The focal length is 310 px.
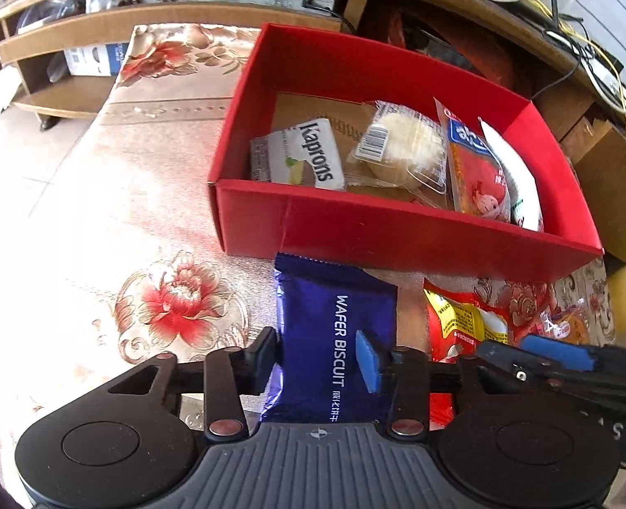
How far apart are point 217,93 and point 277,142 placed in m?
0.109

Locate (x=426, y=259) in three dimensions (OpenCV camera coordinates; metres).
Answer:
(0.070, 0.003, 0.182)

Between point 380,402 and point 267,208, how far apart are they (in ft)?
0.351

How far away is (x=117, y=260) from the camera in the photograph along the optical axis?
0.167 m

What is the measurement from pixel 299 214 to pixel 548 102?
595mm

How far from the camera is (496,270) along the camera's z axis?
195 millimetres

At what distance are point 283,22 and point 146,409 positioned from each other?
14.19 inches

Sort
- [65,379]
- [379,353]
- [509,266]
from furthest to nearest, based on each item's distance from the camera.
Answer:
[509,266] → [65,379] → [379,353]

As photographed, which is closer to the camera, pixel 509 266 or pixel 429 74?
pixel 509 266

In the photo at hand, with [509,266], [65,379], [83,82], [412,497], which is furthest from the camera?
[83,82]

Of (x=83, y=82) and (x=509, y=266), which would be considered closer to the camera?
(x=509, y=266)

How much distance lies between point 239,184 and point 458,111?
0.261 metres

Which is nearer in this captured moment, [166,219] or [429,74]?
[166,219]

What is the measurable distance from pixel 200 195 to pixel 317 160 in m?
0.081

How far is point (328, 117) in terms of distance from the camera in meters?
0.254

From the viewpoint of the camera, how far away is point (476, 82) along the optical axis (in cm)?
23.6

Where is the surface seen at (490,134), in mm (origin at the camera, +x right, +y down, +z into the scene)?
(159, -110, 230)

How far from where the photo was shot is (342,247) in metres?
0.170

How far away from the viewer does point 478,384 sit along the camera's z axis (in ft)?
0.240

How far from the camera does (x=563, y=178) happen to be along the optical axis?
20.8 cm

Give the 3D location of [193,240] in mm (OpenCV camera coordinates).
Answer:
(-74, -9, 182)

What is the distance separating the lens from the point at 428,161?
19.2 cm

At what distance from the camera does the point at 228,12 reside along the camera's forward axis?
262 millimetres
